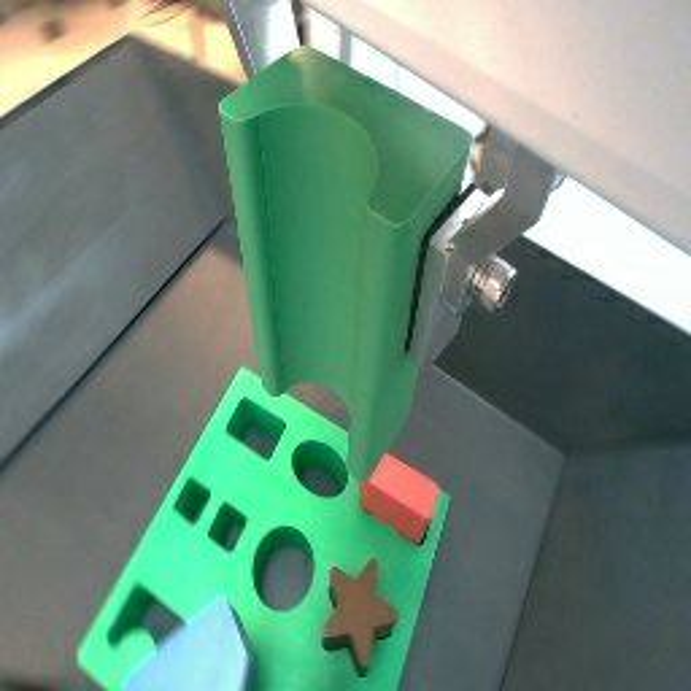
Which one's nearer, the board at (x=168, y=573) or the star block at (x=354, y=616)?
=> The star block.
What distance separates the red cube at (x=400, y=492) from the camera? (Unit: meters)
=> 0.33 meters.
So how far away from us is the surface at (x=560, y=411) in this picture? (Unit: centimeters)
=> 43 centimeters.
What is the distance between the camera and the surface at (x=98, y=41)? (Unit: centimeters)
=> 206 centimeters.
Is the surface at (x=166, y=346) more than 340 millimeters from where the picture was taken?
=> Yes.
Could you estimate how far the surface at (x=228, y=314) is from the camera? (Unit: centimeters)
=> 53 centimeters.
